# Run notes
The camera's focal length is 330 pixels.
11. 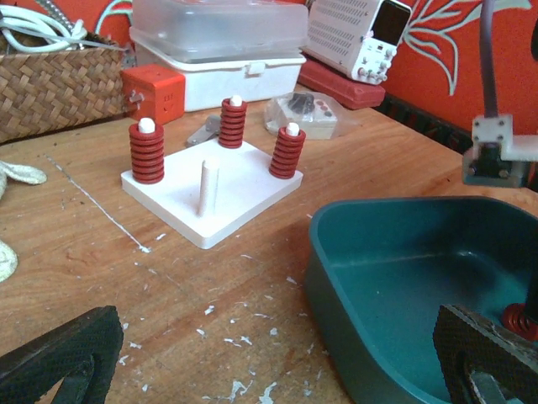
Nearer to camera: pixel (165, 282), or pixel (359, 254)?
Pixel (165, 282)
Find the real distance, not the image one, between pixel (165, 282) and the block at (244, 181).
14.1 cm
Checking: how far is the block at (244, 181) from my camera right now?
35.0 cm
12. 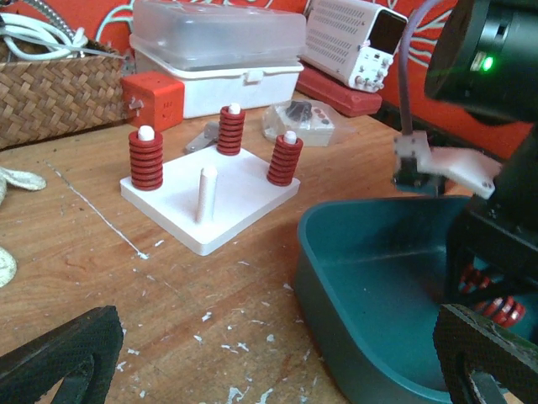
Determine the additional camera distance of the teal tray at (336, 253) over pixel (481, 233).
9.3 cm
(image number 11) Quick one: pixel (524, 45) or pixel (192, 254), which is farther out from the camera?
Pixel (524, 45)
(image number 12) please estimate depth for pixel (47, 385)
6.7 cm
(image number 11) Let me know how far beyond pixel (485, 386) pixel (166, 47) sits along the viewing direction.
35.7 cm
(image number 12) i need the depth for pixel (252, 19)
48.1 cm
